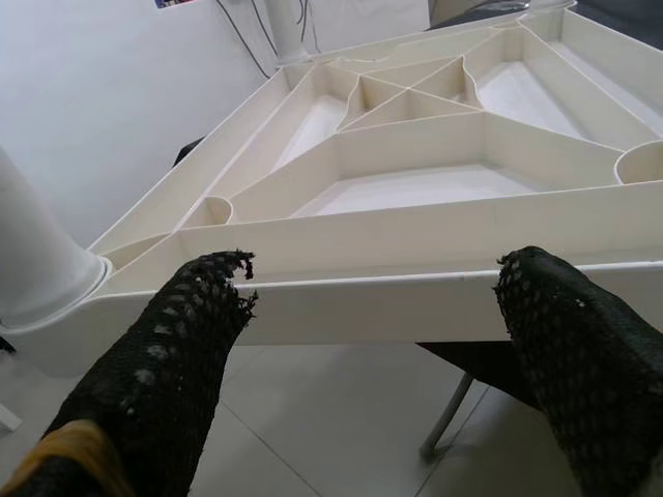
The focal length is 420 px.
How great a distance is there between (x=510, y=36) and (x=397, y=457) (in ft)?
2.520

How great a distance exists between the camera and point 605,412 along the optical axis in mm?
63

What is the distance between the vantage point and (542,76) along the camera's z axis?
37.8cm

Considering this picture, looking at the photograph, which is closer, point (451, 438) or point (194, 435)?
point (194, 435)

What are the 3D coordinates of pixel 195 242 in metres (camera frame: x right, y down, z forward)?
(-0.072, -0.001, 0.223)

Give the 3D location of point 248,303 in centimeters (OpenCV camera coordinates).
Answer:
(-2.1, 1.5, 10.5)

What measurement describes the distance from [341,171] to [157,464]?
249 millimetres

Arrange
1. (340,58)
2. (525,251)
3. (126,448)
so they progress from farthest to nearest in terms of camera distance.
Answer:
(340,58)
(525,251)
(126,448)

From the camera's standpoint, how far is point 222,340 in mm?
86

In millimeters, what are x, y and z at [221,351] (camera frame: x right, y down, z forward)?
(-22, 21, 84)

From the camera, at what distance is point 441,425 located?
84.6 cm

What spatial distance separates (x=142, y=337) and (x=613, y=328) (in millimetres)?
74

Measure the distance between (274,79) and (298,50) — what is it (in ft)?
0.273

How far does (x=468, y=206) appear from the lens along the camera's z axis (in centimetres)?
17.7

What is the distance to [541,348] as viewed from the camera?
8.0 cm

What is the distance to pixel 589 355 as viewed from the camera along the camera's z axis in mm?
67

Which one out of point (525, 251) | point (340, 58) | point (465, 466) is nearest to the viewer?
point (525, 251)

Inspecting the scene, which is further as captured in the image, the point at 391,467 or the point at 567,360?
the point at 391,467

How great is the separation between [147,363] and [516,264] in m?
0.076

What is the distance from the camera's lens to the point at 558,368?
7.4 centimetres

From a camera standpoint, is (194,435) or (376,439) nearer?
(194,435)

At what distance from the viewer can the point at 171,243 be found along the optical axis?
0.727ft
